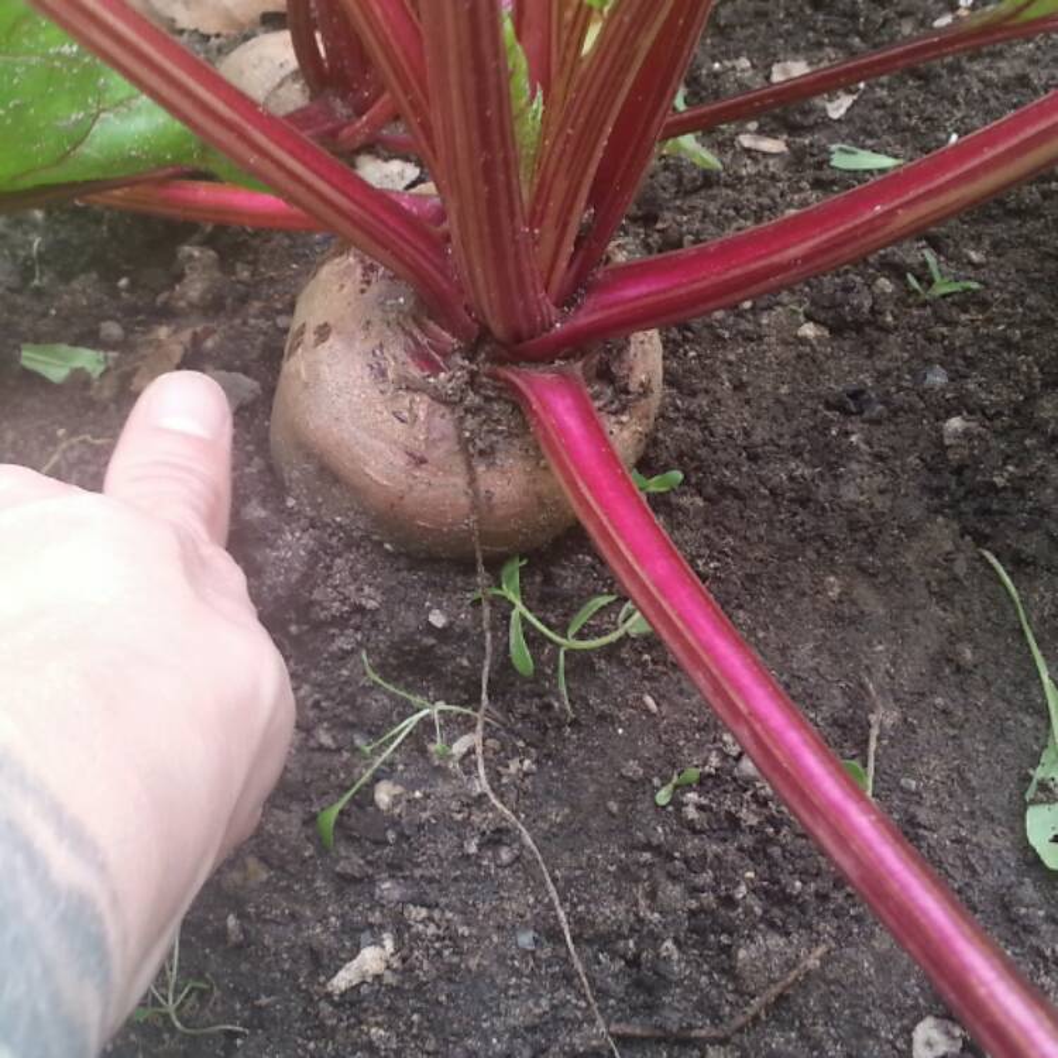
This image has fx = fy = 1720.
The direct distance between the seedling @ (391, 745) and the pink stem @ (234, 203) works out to 13.7cm.
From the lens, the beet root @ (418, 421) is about 40.0cm away.
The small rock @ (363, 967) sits 38.0cm from the camera.
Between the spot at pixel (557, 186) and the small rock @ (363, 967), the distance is 17.5cm.
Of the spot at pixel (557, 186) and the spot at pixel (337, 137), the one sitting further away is the spot at pixel (337, 137).
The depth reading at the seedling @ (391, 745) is 40.4cm.
